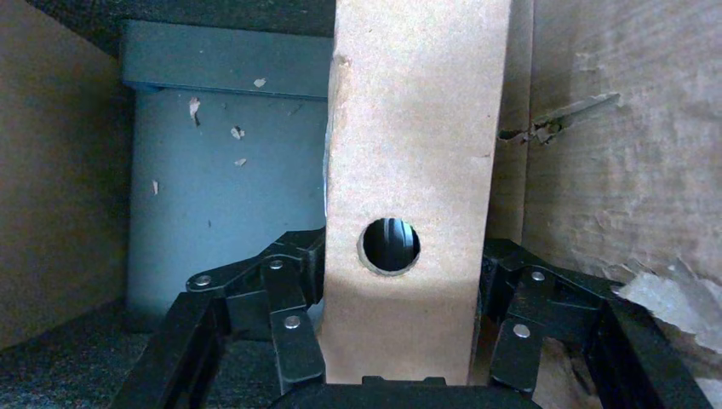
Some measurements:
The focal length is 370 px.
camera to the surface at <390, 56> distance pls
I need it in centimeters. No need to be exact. 12 cm or so.
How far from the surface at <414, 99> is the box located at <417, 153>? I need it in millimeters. They're about 17 mm apart.
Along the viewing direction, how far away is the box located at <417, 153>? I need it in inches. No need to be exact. Depth: 5 in.
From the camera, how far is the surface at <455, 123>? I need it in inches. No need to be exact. About 5 in.
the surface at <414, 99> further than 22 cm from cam no
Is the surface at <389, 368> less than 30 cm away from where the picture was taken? yes
